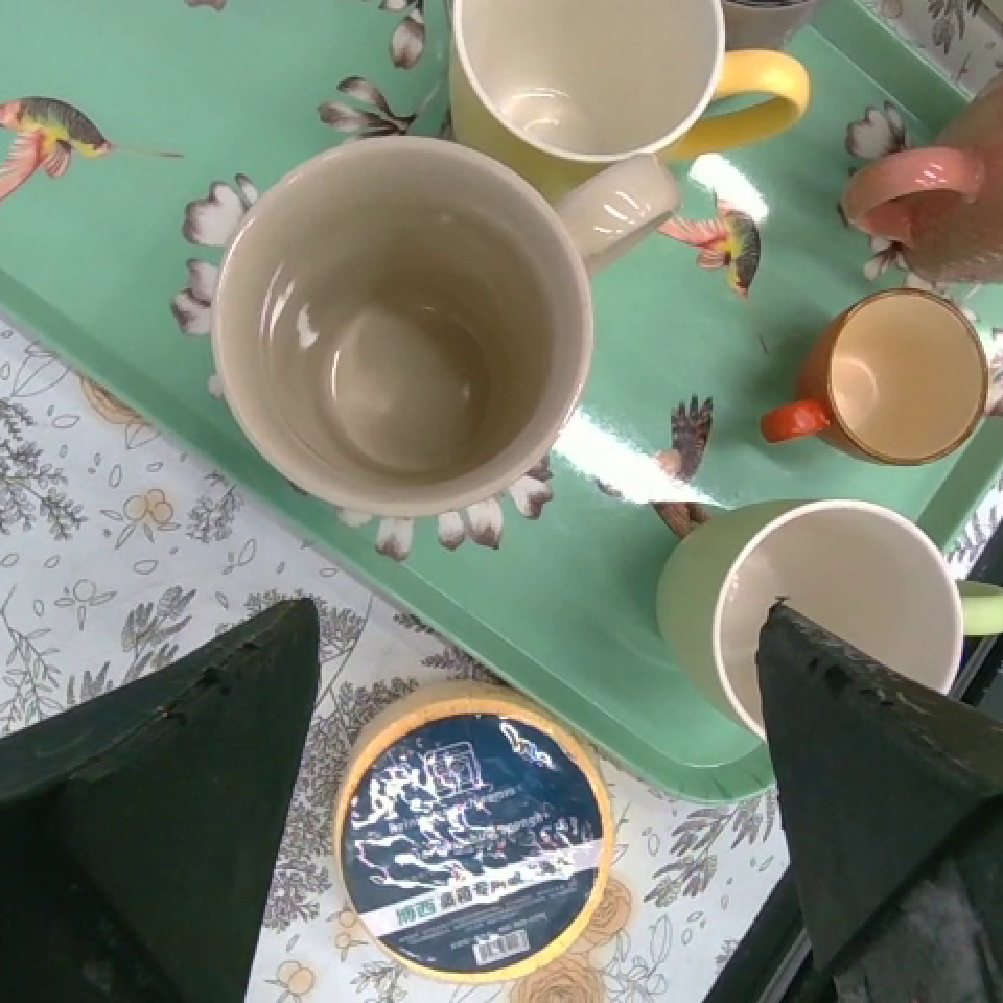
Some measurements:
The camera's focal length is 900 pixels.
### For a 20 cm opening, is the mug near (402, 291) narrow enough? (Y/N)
Y

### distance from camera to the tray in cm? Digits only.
34.7

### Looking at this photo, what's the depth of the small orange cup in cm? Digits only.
33.3

